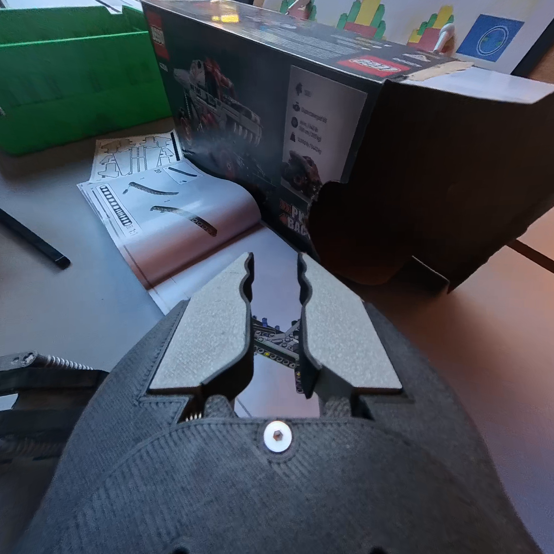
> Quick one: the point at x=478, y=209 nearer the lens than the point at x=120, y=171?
yes
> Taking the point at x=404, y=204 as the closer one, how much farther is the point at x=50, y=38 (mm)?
196
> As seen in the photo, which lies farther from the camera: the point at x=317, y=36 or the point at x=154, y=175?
point at x=154, y=175
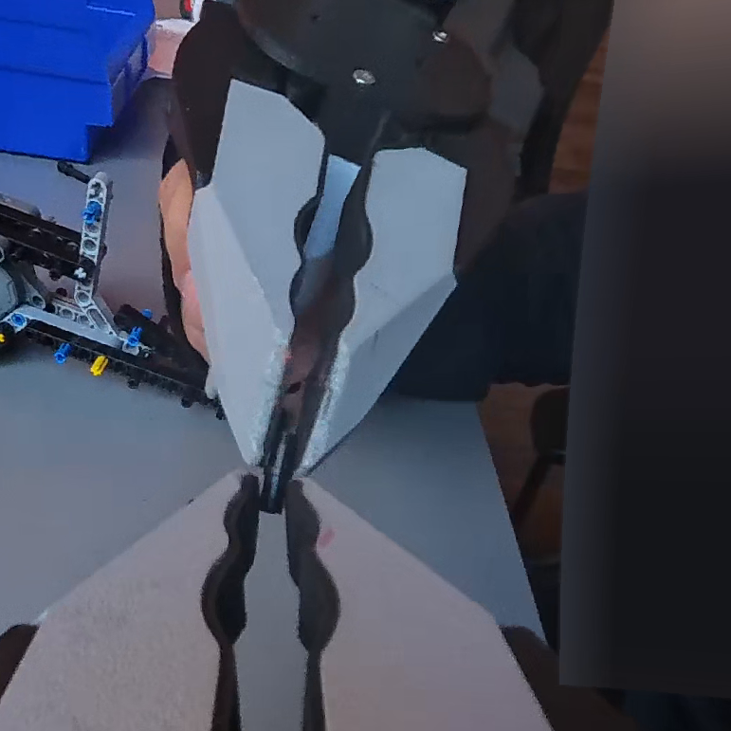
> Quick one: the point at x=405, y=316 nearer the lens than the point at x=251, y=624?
yes
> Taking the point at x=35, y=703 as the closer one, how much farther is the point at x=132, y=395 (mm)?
268
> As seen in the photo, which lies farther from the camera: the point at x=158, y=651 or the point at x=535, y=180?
point at x=535, y=180
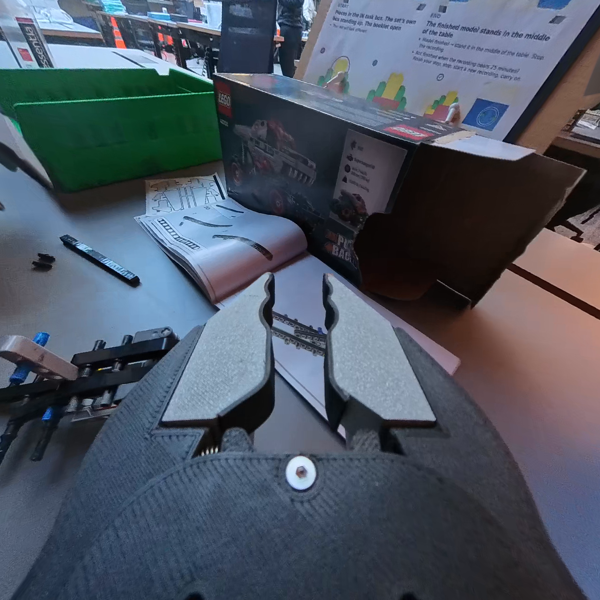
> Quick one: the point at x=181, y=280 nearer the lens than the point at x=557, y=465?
no
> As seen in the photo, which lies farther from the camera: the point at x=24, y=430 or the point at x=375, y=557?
point at x=24, y=430
